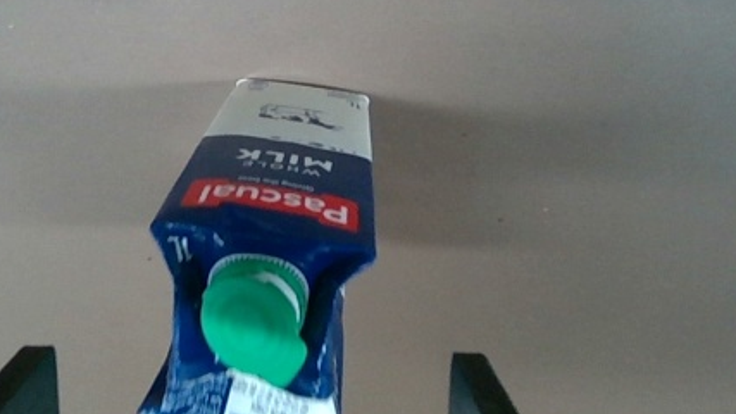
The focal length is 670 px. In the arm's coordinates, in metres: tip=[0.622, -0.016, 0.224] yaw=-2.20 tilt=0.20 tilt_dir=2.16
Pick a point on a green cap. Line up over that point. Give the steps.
Green cap: at (254, 297)
Going straight down, the gripper lands at: (263, 345)
Offset right in the image ≈ -0.003 m
Offset up in the image ≈ 0.014 m
Image right, in the arm's axes = (cos(yaw), sin(yaw)) = (cos(-2.20), sin(-2.20)) = (-0.589, -0.808)
Image up, in the arm's axes = (-sin(yaw), cos(yaw)) = (0.808, -0.589)
Move = offset right × image right + offset up × image up = -0.003 × (-0.589, -0.808) + 0.014 × (0.808, -0.589) = (0.013, -0.006) m
Target = tip + move = (0.622, -0.016) + (0.013, -0.006) = (0.635, -0.022) m
Length of the move = √(0.013² + (-0.006)²) = 0.014 m
Lined up already (within 0.02 m)? 0.014 < 0.02, so yes
